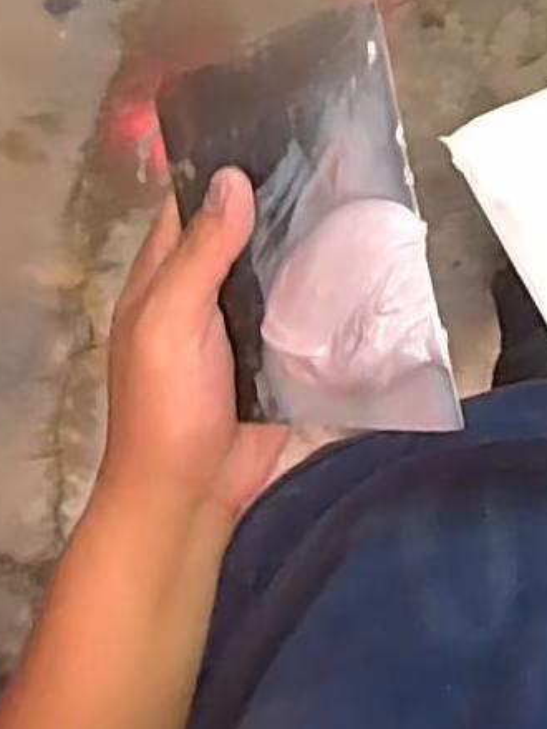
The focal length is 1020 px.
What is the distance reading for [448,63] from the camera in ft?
4.842

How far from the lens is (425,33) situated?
146.3cm

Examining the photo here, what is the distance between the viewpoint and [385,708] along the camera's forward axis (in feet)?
1.138

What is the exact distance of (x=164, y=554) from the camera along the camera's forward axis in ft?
1.266

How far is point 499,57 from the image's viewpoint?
1465 mm

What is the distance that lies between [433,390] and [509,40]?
126.2 centimetres

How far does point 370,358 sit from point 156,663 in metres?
0.154

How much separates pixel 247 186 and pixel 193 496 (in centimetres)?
11.4

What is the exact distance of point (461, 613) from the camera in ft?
1.267

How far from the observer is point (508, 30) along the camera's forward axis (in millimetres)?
1452

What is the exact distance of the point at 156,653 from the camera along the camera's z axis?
40.2 cm

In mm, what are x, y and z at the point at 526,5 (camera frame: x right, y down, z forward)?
(375, -530, 1437)

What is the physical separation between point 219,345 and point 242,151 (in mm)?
69

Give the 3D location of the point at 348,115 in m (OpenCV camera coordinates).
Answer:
(0.025, -0.082, 0.326)

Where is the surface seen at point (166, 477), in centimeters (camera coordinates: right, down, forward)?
(-3.7, 3.9, 37.0)

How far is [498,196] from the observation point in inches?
13.95
